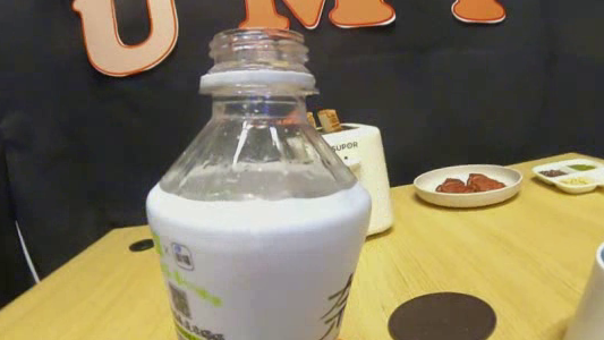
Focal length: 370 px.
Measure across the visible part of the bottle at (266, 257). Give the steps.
True size ≈ 5.2 cm
Edges: (166, 281), (365, 235)
Size in pixels = √((365 − 166)² + (281 − 235)²) = 204 px
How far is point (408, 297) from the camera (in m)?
0.332
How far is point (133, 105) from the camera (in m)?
0.761
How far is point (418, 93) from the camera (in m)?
0.691
